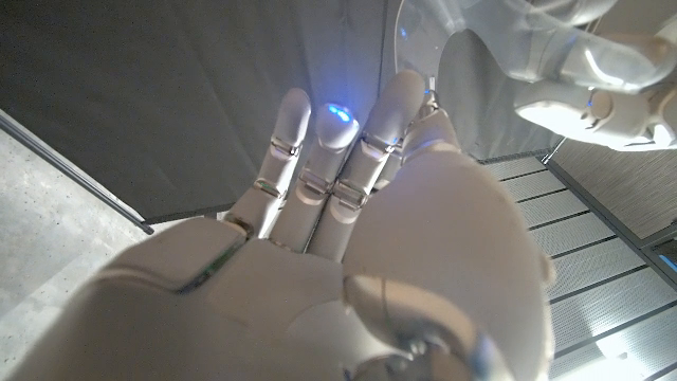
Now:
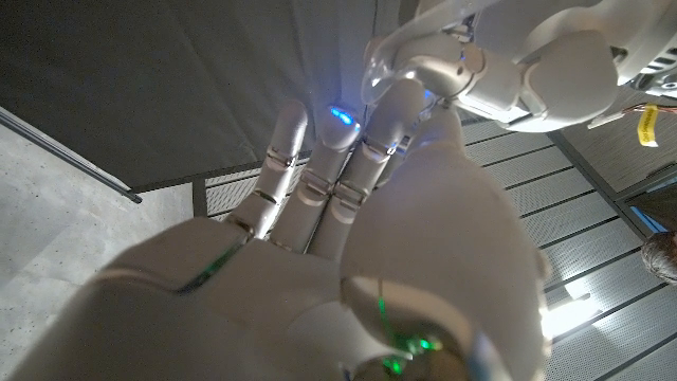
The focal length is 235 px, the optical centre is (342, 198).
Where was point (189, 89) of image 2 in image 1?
[210, 128]
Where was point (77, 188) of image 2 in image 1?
[96, 218]
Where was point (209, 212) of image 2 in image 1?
hidden
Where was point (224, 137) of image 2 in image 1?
[238, 172]
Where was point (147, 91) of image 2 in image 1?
[172, 129]
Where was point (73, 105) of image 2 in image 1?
[105, 140]
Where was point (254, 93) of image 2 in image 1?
[268, 133]
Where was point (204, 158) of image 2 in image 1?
[217, 192]
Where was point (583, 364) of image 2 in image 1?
out of view
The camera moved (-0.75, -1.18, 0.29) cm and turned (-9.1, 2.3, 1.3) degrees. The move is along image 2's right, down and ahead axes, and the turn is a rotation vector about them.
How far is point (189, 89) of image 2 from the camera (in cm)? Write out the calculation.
In image 1: (210, 128)
Lens distortion: small, but non-square pixels can throw off triangulation
Depth ~ 50.9 cm
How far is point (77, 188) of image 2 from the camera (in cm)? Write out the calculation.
In image 1: (96, 218)
Lens distortion: small
Corrected for the turn = (96, 218) rotated by (9.1, -2.3, -1.3) degrees = (76, 187)
Disparity in x = 76 - 77 = -1 px, too small to triangulate
Depth ~ 69.6 cm
